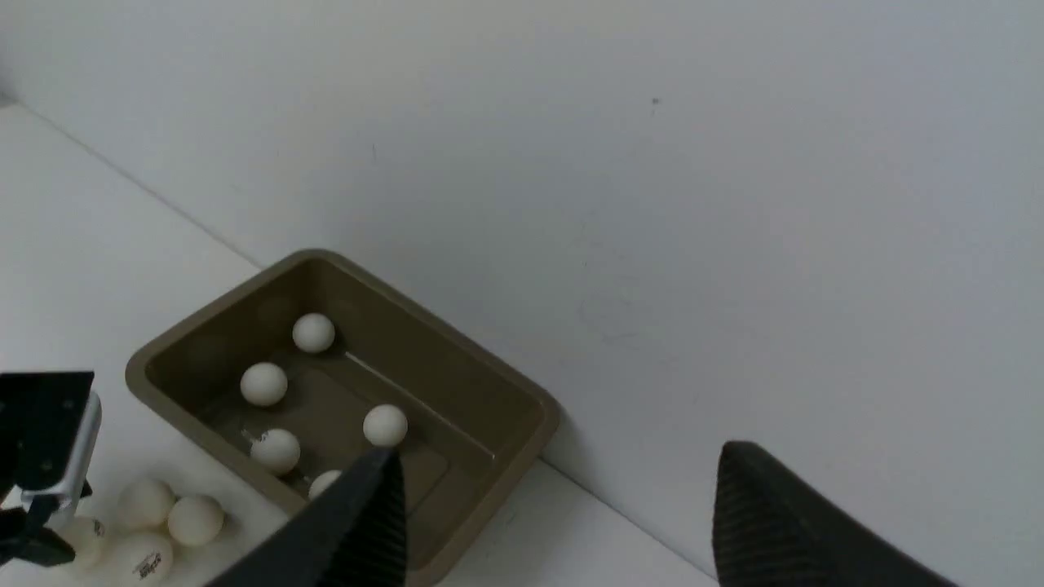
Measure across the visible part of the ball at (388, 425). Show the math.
Real size ≈ 3.9 cm
Edge pixels: (363, 425), (407, 425)
Apparent size = 407 − 363 = 44 px
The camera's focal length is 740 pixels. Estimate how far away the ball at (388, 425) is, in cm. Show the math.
Distance from the camera = focal length × real size / apparent size = 740 × 3.9 / 44 = 65.6 cm
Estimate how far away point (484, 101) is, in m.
0.545
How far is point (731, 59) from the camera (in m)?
0.437
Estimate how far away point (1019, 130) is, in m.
0.384
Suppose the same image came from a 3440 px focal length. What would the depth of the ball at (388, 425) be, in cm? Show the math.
Distance from the camera = focal length × real size / apparent size = 3440 × 3.9 / 44 = 304.9 cm
